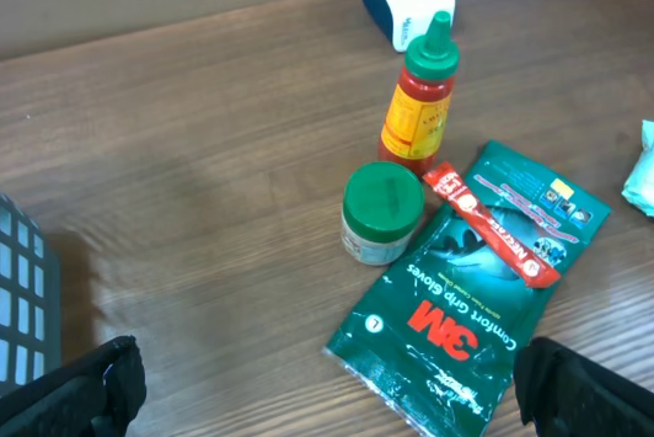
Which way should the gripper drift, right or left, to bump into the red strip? right
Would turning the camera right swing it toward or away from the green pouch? toward
